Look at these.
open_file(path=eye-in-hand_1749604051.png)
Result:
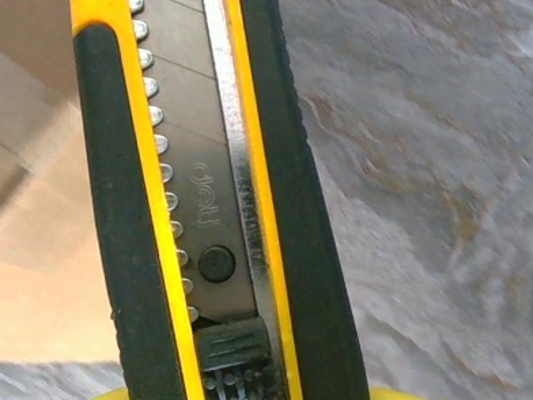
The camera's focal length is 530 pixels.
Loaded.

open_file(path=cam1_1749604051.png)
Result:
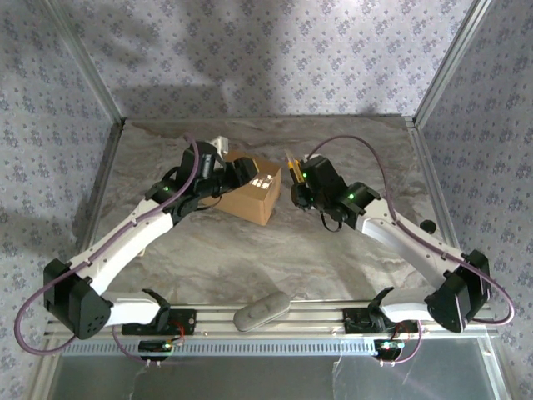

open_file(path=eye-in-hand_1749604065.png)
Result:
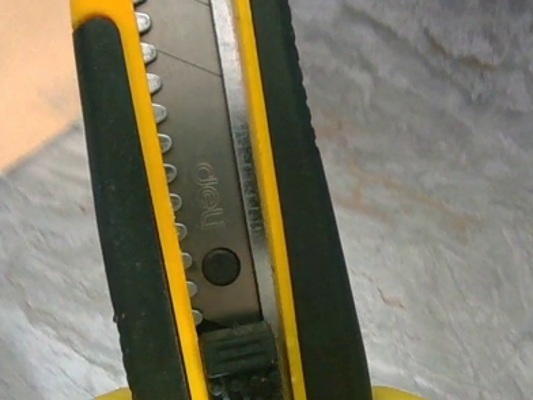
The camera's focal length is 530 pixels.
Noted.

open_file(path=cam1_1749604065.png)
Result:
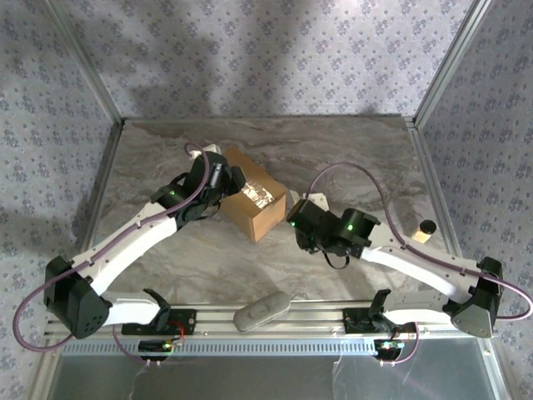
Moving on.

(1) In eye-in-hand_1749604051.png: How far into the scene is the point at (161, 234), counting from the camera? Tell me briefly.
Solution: Estimated at 7.2 cm.
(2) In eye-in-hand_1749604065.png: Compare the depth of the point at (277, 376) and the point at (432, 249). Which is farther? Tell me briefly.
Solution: The point at (432, 249) is farther.
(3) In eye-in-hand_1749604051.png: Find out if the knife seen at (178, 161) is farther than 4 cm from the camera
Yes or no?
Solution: Yes
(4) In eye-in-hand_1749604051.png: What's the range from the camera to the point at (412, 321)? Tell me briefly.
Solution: The depth is 27.9 cm.
